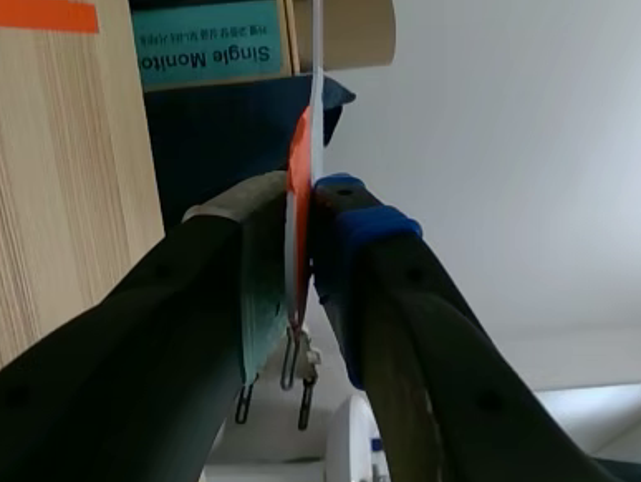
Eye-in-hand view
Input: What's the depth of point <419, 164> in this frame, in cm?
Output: 160.6 centimetres
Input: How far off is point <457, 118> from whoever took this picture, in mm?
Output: 1452 millimetres
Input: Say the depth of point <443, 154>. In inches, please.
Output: 61.8 inches
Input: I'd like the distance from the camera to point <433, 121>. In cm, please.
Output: 146.6 centimetres
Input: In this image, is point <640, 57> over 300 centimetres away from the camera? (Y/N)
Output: N
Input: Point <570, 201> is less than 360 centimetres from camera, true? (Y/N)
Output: Y
